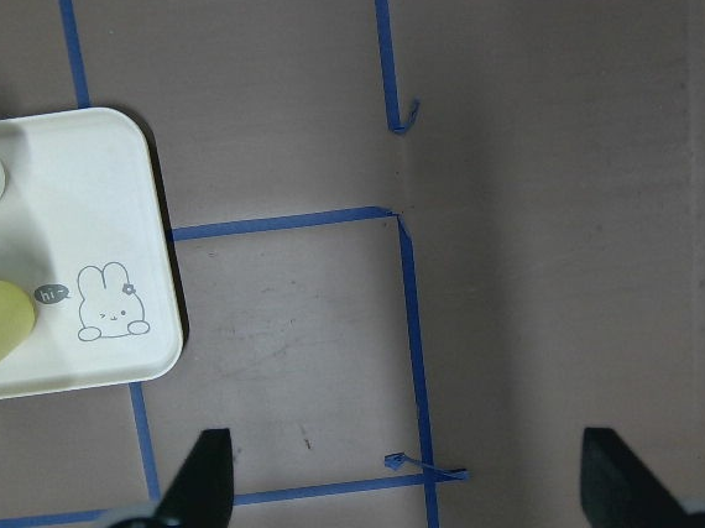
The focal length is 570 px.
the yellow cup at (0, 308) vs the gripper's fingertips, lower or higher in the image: higher
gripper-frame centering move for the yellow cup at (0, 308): 29 centimetres to the left; 3 centimetres down
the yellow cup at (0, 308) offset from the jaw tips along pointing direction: 26 centimetres
